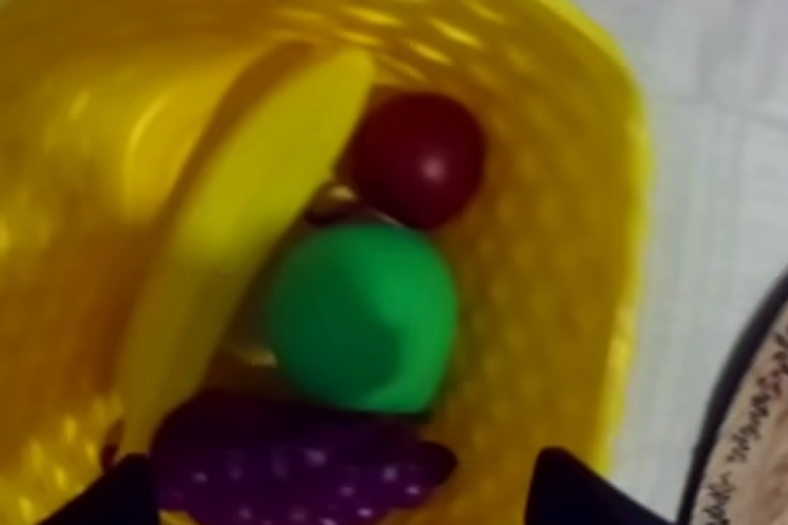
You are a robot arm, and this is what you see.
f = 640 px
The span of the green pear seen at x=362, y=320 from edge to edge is 6.9cm.
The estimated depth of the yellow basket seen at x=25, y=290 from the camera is 17.8cm.
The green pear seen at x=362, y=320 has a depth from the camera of 20.9cm.
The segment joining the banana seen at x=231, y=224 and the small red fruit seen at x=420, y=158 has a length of 6.9cm.
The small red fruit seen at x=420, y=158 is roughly 4.7cm across.
